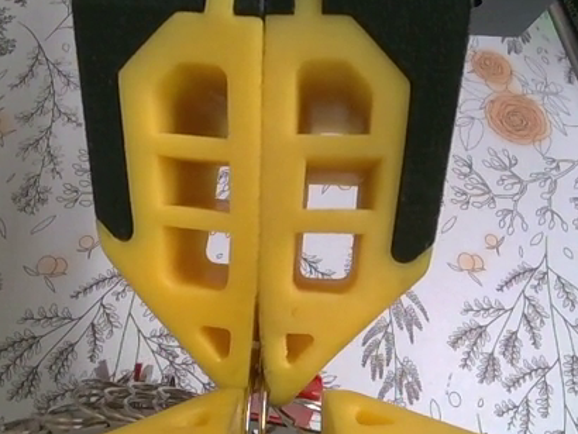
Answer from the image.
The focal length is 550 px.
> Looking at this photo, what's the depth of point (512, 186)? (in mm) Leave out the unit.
305
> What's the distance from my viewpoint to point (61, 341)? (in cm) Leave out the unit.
23.4
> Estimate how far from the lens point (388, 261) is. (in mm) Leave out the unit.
83
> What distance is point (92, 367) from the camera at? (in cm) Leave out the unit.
23.1
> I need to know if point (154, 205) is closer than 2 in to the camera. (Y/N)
N
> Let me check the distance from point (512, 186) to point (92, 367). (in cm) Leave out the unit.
23.4
